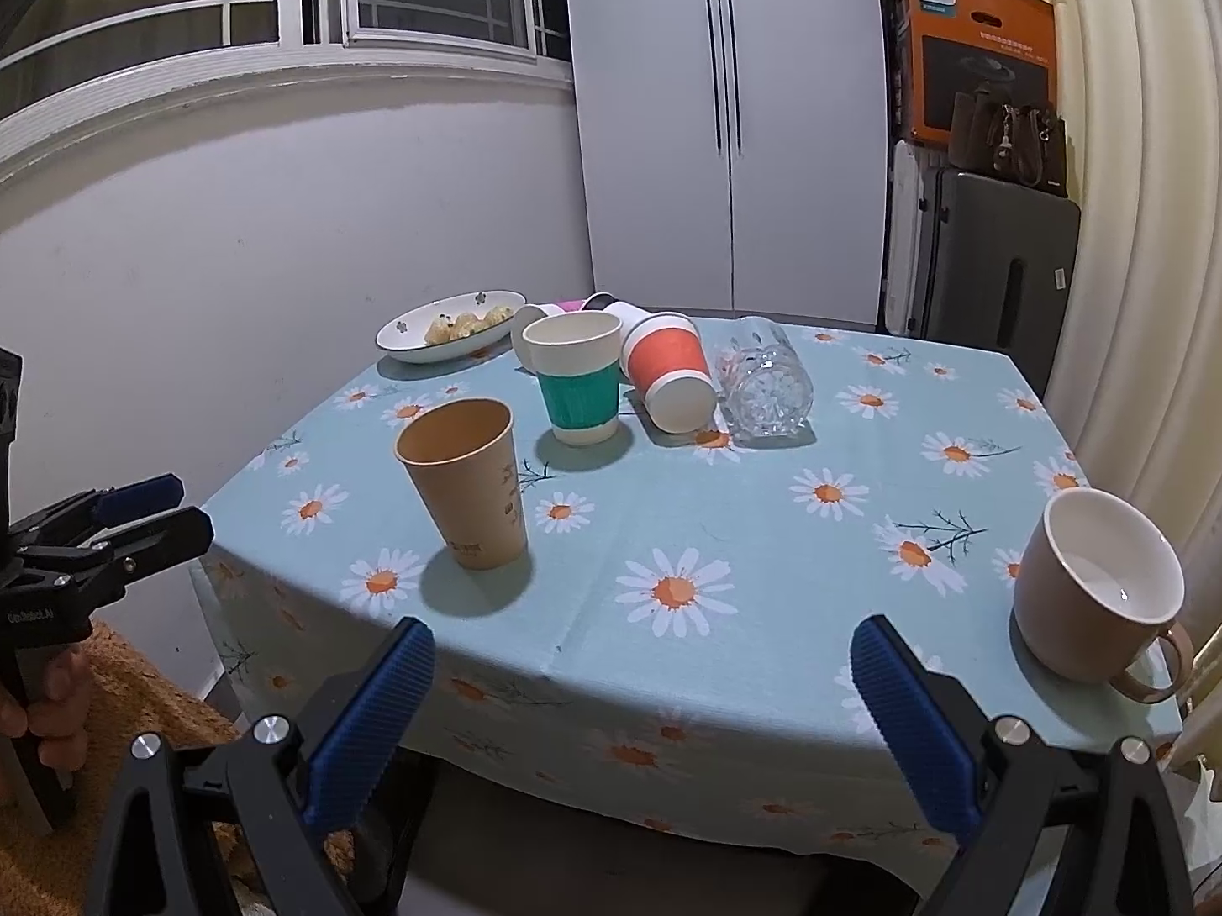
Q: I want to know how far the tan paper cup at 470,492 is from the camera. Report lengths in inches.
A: around 10.5 in
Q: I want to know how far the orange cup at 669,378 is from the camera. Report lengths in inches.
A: around 15.1 in
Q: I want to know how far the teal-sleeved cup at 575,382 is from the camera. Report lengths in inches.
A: around 14.7 in
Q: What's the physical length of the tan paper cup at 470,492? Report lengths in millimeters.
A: around 105 mm
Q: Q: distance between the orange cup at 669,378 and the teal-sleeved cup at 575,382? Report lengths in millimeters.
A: around 70 mm
